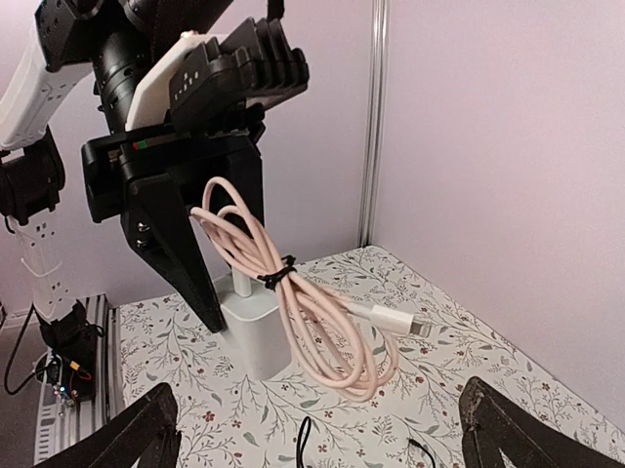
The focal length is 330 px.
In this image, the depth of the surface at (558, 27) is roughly 36 cm.
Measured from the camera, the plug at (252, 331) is 14 cm away.
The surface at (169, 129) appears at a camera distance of 15 cm.
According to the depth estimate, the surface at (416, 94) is 70 cm from the camera.
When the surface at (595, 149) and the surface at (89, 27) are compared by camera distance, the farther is the surface at (595, 149).
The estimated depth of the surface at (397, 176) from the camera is 82 cm.
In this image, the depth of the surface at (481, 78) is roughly 53 cm.
